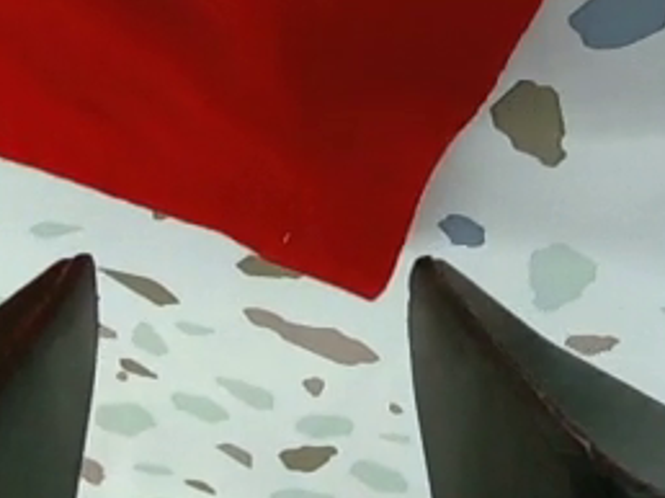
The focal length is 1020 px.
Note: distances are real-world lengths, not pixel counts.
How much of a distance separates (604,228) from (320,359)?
0.077 metres

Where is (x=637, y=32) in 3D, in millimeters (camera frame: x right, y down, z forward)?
(44, -31, 146)

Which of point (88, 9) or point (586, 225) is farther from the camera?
point (586, 225)

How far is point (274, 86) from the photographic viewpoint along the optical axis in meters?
0.162

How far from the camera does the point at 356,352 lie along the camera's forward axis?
22.9 cm

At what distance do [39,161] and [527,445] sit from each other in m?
0.128

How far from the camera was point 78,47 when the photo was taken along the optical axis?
6.35 inches

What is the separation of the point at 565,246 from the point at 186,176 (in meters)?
0.070

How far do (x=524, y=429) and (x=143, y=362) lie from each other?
172 mm

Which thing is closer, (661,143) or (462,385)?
(462,385)

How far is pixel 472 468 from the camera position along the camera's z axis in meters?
0.108

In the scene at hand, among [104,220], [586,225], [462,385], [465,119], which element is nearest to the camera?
[462,385]

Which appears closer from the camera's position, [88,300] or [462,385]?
[462,385]

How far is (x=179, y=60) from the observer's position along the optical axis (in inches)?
6.31

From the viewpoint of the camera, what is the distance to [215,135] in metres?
0.173

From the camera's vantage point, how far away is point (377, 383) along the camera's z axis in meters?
0.238

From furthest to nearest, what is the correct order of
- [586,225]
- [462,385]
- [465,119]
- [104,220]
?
[104,220] > [586,225] > [465,119] > [462,385]

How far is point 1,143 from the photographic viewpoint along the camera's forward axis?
0.607 feet

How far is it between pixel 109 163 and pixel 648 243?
0.098 metres

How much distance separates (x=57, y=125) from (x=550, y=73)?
0.086 metres

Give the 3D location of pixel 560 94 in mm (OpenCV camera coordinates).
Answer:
(35, -24, 158)

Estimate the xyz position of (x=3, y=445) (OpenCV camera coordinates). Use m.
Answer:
(-0.030, 0.018, 0.093)

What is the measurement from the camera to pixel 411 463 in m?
0.267
